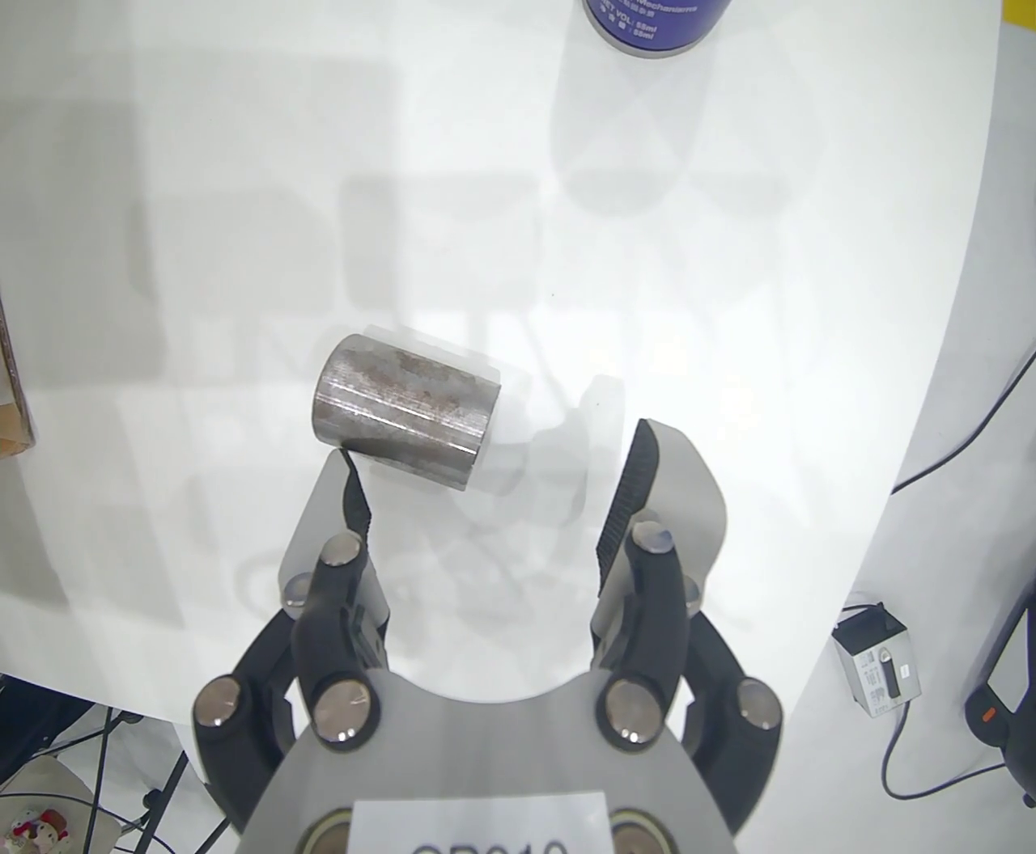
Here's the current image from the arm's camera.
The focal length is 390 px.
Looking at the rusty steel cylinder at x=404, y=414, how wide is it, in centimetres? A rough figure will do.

4

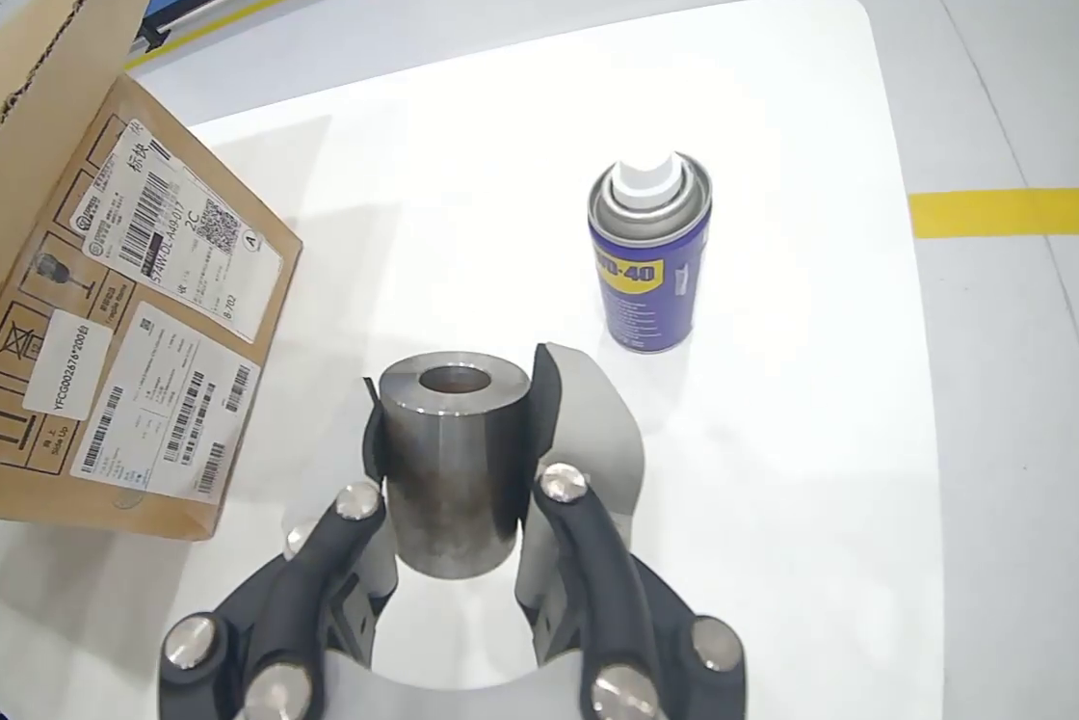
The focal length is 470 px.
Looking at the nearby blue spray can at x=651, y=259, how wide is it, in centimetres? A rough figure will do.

4

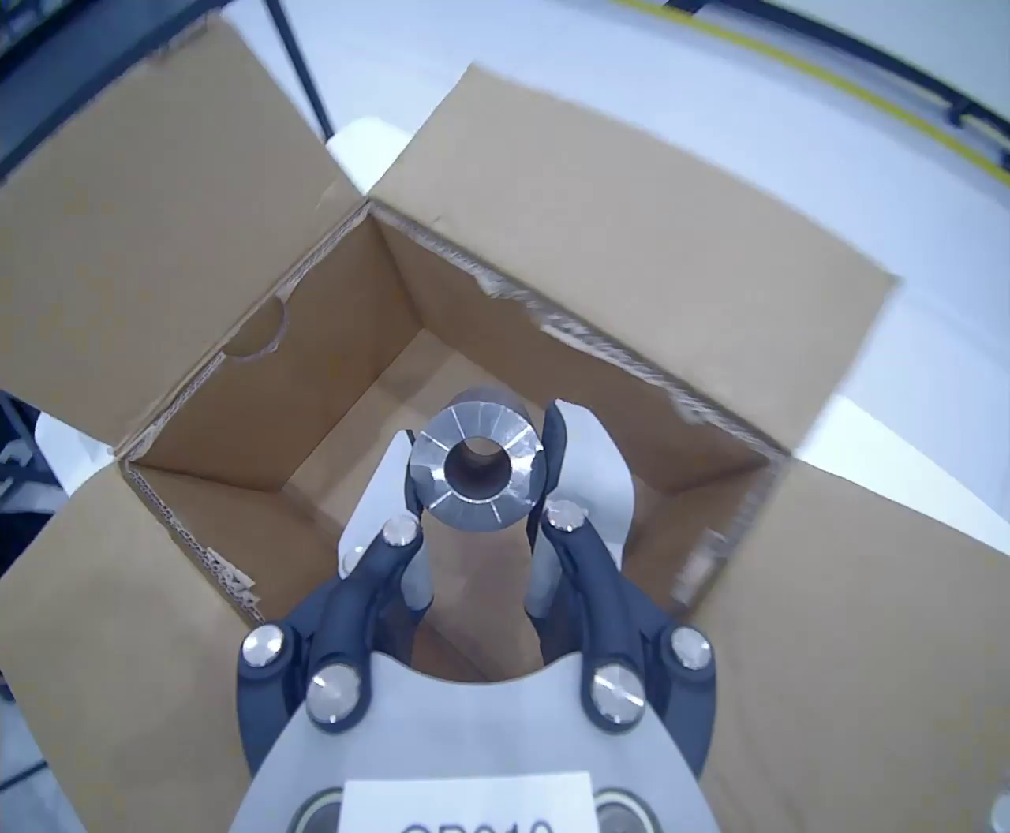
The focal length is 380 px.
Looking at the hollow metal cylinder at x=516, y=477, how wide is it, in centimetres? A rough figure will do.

4

